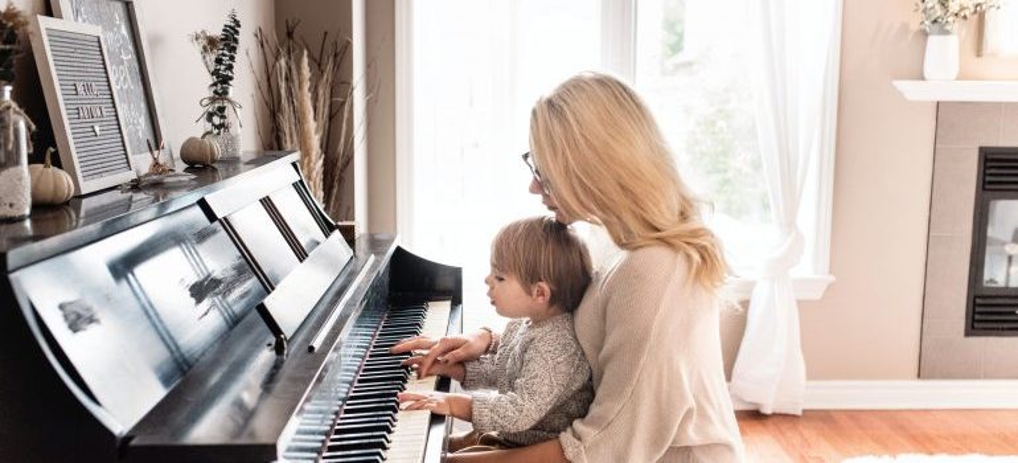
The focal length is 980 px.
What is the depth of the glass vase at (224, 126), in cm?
225.0
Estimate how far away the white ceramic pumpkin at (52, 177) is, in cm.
136.0
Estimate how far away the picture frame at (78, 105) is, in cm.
156.4
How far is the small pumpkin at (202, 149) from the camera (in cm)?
198.0
